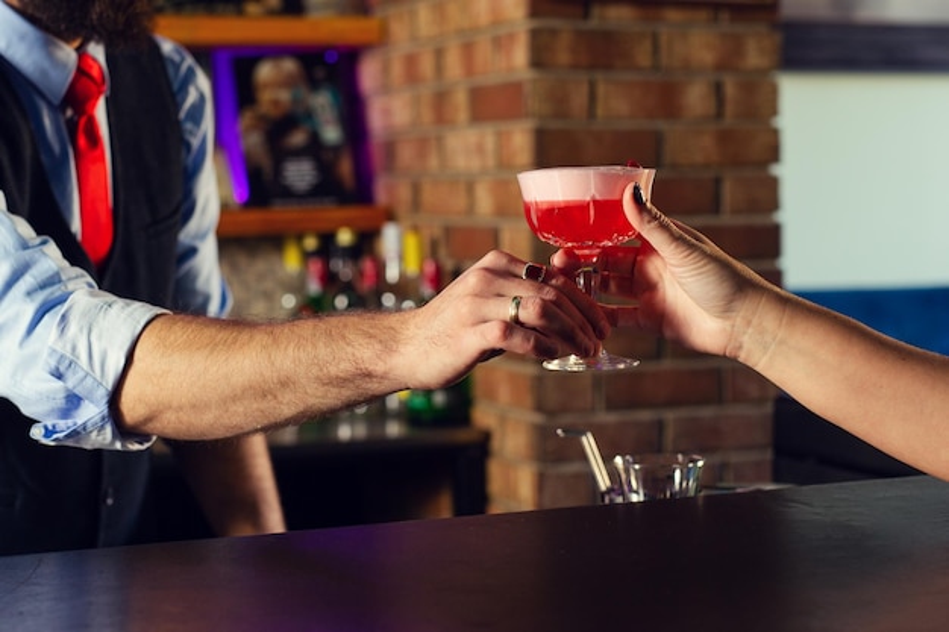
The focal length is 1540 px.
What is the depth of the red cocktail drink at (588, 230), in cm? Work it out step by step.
Edge pixels: (583, 166), (583, 372)
Physical size ≈ 21.3 cm
Apparent size = 372 − 166 = 206 px
Depth = focal length × physical size / apparent size = 1540 × 21.3 / 206 = 159.2 cm
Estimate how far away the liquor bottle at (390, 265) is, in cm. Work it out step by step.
Edge pixels: (390, 221), (390, 310)
Physical size ≈ 18.8 cm
Apparent size = 310 − 221 = 89 px
Depth = focal length × physical size / apparent size = 1540 × 18.8 / 89 = 325.3 cm
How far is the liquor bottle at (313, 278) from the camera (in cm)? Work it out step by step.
Edge pixels: (314, 233), (312, 314)
Physical size ≈ 17.3 cm
Apparent size = √((314 − 312)² + (314 − 233)²) = 81 px
Depth = focal length × physical size / apparent size = 1540 × 17.3 / 81 = 328.9 cm
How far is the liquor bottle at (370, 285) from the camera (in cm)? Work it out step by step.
Edge pixels: (369, 253), (369, 309)
Physical size ≈ 11.7 cm
Apparent size = 309 − 253 = 56 px
Depth = focal length × physical size / apparent size = 1540 × 11.7 / 56 = 321.8 cm
